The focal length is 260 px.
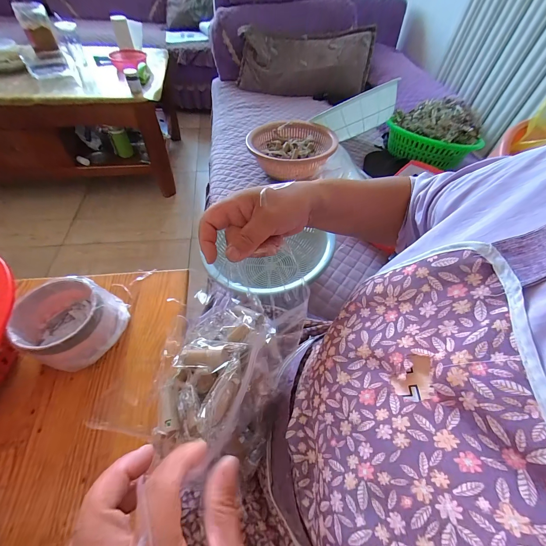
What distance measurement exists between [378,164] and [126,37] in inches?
53.51

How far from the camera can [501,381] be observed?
14.9 centimetres

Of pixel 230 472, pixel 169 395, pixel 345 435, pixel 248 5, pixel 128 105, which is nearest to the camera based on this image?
pixel 230 472

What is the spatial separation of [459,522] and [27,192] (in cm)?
197.6

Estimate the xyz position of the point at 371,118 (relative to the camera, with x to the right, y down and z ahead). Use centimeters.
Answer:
(32.7, -51.5, 87.6)

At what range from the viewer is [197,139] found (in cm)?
201.8

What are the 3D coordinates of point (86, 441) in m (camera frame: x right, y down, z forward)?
(-0.261, 0.235, 0.367)

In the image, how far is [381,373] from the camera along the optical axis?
21.0 cm

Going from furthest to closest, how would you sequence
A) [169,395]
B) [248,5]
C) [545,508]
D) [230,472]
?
1. [248,5]
2. [169,395]
3. [230,472]
4. [545,508]

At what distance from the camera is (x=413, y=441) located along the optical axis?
0.171 m

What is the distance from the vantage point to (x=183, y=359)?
28.5 cm

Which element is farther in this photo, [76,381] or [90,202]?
[90,202]

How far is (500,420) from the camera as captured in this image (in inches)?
5.64

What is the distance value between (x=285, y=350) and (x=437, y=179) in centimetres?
34.0

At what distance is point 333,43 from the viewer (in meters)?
1.410

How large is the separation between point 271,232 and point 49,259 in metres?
1.348

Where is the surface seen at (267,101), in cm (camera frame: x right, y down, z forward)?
(-2.4, -83.2, 127.5)

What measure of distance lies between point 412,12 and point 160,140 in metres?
1.802

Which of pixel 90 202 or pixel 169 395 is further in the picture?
pixel 90 202

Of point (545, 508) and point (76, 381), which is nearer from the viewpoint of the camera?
point (545, 508)

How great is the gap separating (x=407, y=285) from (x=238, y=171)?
0.818 m

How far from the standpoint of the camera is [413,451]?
16.8 centimetres

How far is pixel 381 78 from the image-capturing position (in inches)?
53.21
